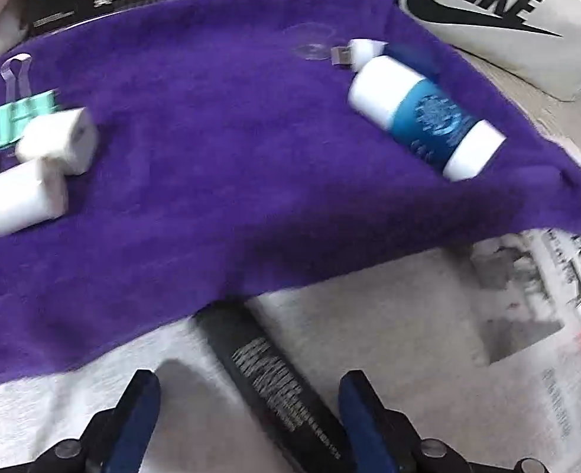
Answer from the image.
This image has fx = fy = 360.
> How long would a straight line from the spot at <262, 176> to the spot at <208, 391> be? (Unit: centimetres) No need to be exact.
approx. 9 centimetres
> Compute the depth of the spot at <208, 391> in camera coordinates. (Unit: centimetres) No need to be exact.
approx. 11 centimetres
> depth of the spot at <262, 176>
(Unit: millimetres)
approx. 161 millimetres
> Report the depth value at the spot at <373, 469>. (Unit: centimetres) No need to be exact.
approx. 8 centimetres
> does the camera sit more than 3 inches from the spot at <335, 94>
yes
